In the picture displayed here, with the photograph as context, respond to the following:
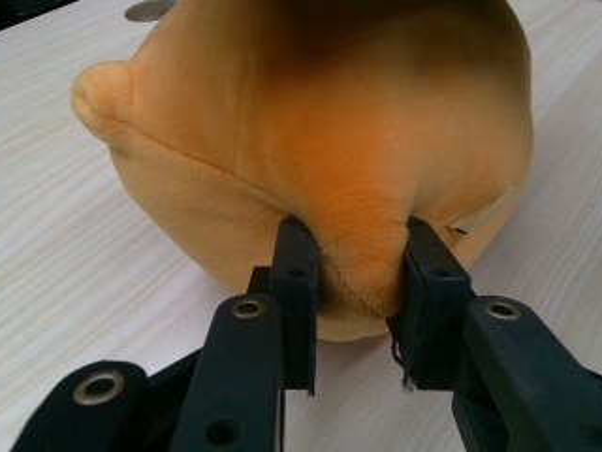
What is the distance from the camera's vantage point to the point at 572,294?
0.16 m

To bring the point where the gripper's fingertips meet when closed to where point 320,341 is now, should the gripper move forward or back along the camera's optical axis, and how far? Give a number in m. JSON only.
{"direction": "forward", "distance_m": 0.042}

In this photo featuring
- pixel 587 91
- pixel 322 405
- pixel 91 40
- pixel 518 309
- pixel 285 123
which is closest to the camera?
pixel 518 309

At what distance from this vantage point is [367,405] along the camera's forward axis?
13.9 cm

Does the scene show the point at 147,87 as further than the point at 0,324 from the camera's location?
No

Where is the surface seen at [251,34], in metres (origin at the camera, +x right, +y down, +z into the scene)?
(-0.010, -0.040, 0.085)

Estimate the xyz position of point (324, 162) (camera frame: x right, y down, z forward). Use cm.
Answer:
(0.5, -1.3, 8.2)

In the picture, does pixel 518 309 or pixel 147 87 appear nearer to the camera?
pixel 518 309

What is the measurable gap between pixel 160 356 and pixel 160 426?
0.10 metres

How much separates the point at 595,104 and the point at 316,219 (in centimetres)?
23.4

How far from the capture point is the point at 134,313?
0.556ft

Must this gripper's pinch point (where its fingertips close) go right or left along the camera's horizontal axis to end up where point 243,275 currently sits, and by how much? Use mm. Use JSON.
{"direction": "left", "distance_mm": 30}

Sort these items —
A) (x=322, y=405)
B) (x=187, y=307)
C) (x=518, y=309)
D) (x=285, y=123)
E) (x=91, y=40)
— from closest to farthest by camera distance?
(x=518, y=309) < (x=285, y=123) < (x=322, y=405) < (x=187, y=307) < (x=91, y=40)

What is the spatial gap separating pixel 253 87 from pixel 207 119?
0.47 inches

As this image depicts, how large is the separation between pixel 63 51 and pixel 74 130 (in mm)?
117

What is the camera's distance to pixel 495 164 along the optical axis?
0.333 ft

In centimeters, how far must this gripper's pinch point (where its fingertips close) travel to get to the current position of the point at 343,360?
5.6

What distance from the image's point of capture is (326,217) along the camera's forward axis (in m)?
0.08

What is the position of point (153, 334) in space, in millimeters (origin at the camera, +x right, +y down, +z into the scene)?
(-58, 43, 163)

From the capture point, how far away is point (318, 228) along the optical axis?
0.09 metres

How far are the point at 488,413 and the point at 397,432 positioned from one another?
76 mm

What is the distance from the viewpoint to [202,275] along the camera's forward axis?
17.9 cm

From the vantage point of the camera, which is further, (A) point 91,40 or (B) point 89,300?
(A) point 91,40

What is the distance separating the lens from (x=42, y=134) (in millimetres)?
257

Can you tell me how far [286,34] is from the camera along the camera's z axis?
0.313 feet

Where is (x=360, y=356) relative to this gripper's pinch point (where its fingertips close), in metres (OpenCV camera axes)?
(0.008, 0.041, 0.037)
